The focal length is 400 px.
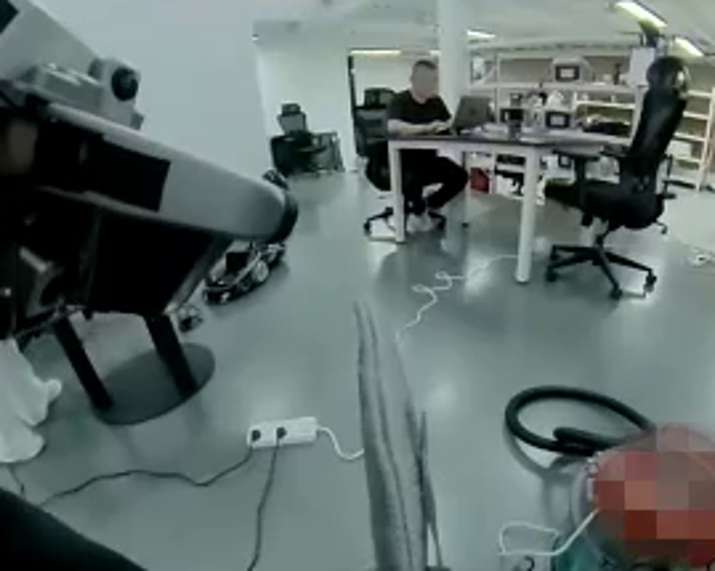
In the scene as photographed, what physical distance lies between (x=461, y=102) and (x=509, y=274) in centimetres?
117.7

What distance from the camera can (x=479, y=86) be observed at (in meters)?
4.160

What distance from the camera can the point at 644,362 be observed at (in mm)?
1416

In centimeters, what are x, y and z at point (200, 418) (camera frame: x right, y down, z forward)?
(-61.2, 48.7, 145.3)

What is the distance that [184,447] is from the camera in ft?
4.314

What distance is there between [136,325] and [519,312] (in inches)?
85.22

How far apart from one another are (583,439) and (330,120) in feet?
24.763

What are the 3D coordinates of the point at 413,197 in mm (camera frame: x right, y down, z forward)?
(422, -687, 3143)

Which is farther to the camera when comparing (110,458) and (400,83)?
(400,83)

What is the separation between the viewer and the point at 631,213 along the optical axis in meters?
1.810

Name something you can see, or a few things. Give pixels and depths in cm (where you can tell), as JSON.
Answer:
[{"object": "vacuum", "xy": [671, 516], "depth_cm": 40.8}, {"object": "bag", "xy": [392, 503]}]

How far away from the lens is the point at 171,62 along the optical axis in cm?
351.7

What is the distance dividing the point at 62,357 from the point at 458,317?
224.4 centimetres

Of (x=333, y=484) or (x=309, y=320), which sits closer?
(x=333, y=484)

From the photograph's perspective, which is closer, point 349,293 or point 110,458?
point 110,458

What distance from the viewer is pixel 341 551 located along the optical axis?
34.73 inches

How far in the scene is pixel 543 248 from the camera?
2705 mm

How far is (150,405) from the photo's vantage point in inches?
61.59
